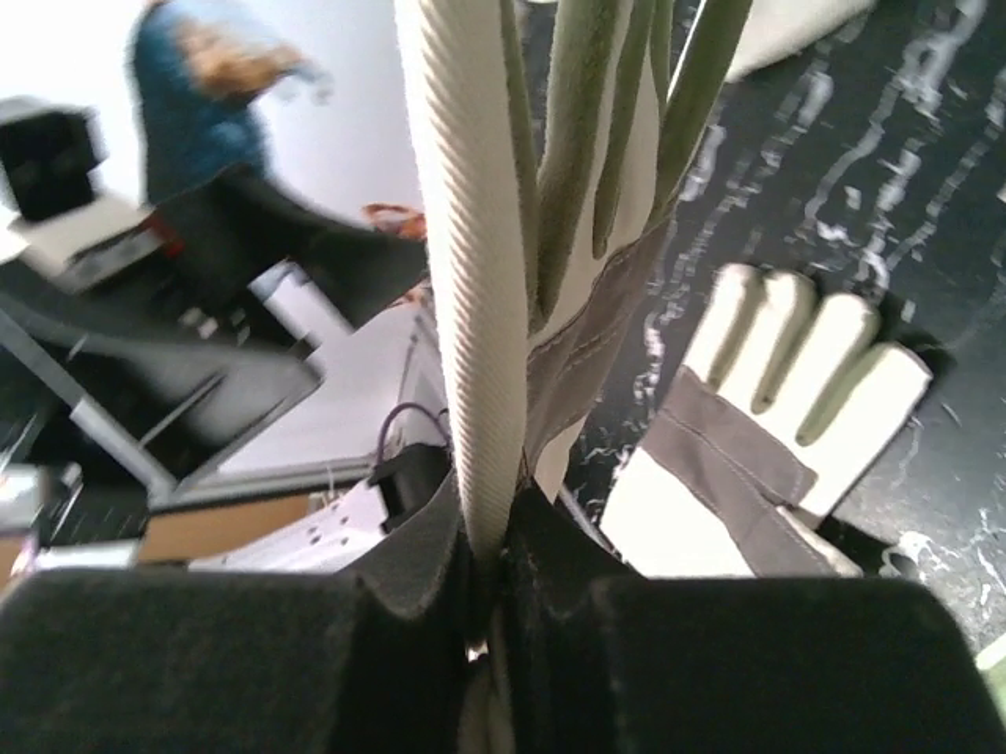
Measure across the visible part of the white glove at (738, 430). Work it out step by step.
True size ≈ 13.6 cm
Edge pixels: (665, 403), (859, 476)
Size in pixels = √((859 - 665)² + (476 - 403)²) = 207 px
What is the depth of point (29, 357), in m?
0.21
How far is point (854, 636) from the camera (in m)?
0.03
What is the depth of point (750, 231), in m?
0.39
